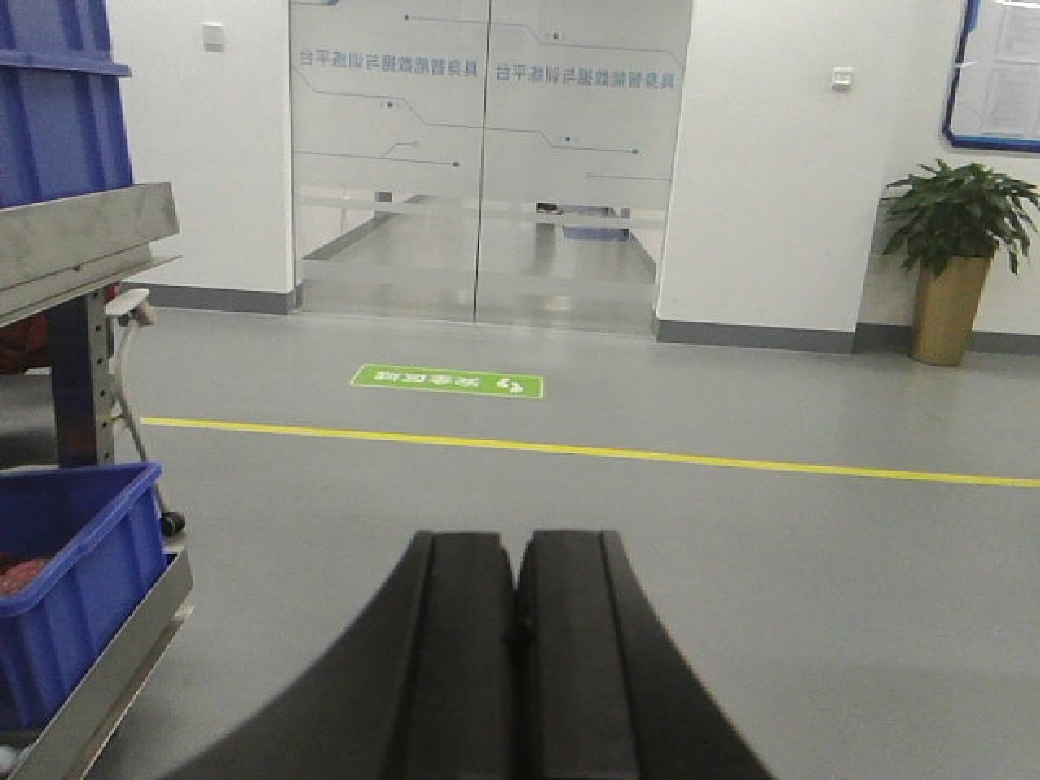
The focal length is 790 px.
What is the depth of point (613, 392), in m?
3.20
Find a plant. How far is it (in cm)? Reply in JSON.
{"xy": [951, 244], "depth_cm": 368.4}
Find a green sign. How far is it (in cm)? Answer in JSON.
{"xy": [447, 382], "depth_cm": 319.5}
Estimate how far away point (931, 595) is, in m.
1.90
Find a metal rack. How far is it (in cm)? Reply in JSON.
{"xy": [82, 244], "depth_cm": 86.4}
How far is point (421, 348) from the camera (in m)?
3.63
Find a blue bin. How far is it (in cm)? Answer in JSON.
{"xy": [73, 569], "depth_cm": 93.6}
